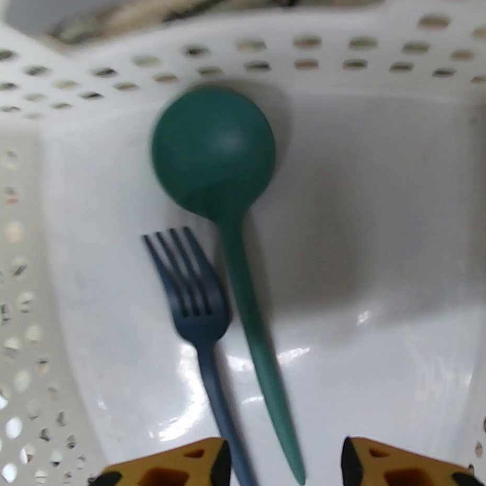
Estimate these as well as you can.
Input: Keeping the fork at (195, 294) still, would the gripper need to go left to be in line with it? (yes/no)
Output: yes
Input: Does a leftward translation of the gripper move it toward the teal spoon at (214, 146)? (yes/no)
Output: yes
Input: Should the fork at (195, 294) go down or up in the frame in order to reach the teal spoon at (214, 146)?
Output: up
